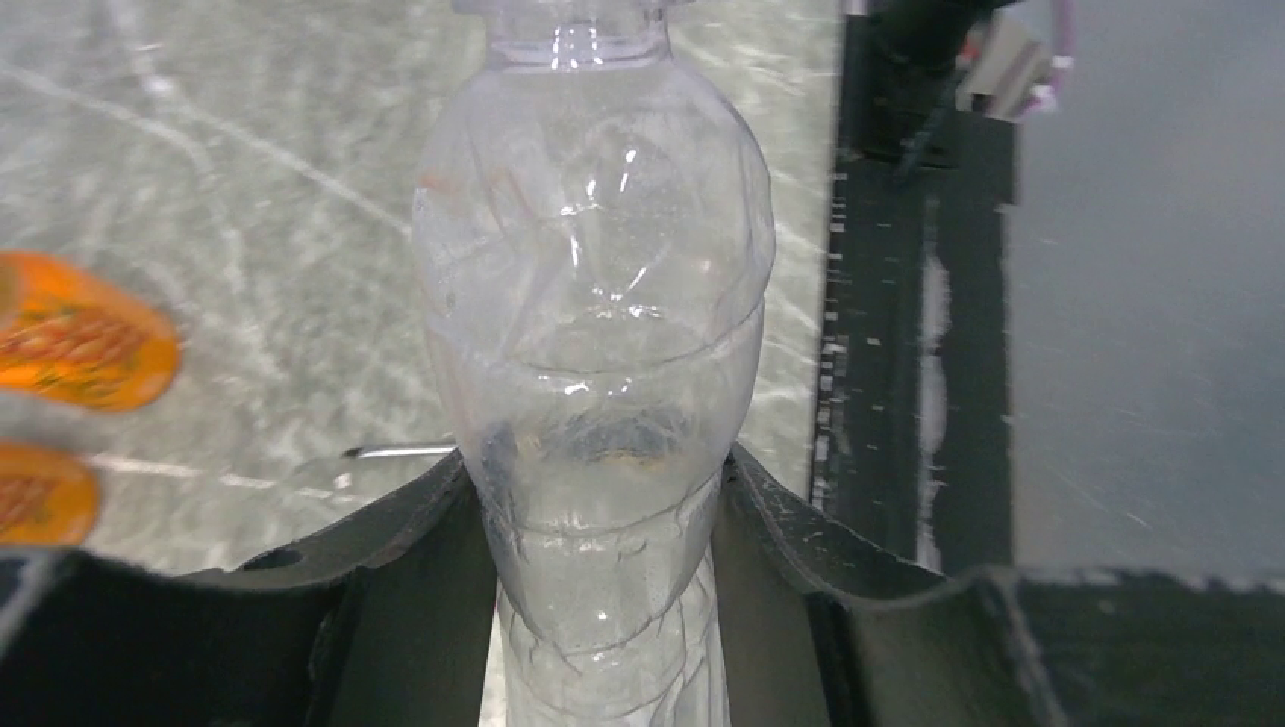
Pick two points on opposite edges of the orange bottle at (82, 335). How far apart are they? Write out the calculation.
Actual size ≈ 6.1 cm
Edges: (66, 400), (97, 278)
Size in the image = sqrt((97 - 66)^2 + (400 - 278)^2) = 126 px
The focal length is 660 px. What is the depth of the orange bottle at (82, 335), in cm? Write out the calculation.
Depth = focal length * actual size / size in the image = 660 * 6.1 / 126 = 32.0 cm
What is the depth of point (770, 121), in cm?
44.1
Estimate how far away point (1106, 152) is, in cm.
45.4
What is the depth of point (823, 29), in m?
0.47
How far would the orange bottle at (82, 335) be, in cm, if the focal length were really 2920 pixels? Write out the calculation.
Depth = focal length * actual size / size in the image = 2920 * 6.1 / 126 = 141.4 cm
